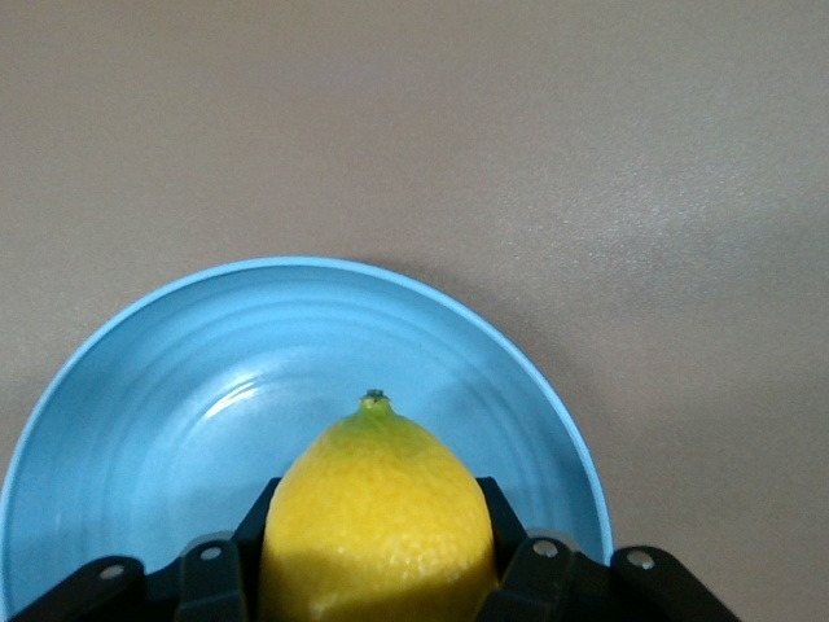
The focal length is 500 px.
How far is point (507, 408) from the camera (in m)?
0.165
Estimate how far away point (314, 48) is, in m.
0.182
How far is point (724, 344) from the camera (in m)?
0.176
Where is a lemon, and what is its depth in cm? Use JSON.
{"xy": [378, 528], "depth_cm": 10.5}
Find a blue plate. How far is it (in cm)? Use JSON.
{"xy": [191, 401], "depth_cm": 17.8}
